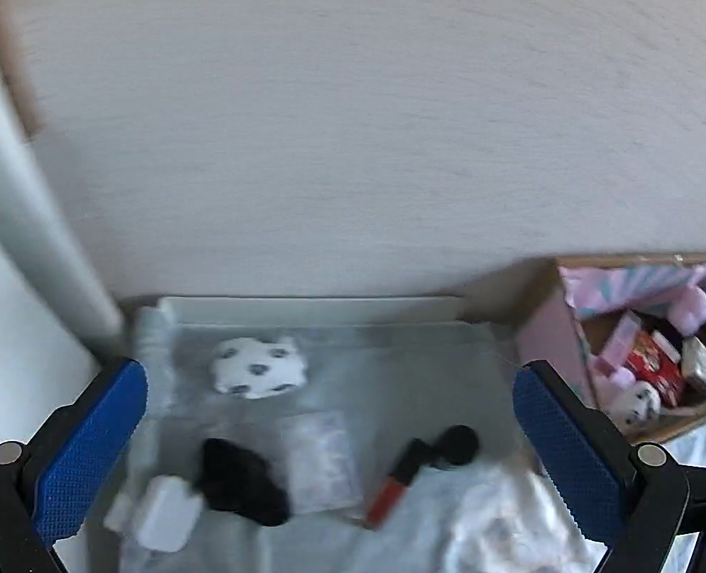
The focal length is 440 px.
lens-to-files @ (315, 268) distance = no files in view
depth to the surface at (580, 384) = 33cm
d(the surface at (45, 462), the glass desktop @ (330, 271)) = glass desktop not visible
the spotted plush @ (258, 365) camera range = 38cm
